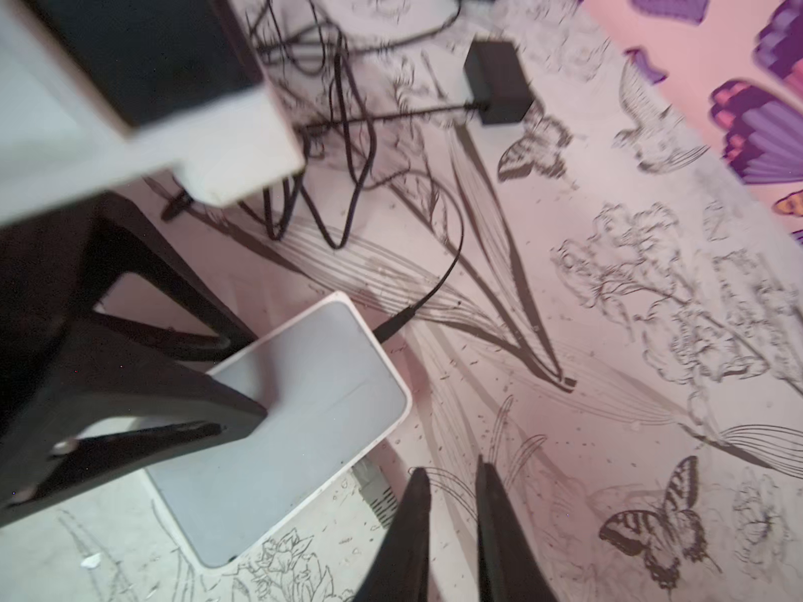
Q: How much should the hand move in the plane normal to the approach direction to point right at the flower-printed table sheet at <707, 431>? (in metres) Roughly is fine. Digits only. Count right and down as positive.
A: (0.19, 0.10)
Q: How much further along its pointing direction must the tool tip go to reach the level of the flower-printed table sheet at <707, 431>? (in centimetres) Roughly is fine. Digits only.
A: 11
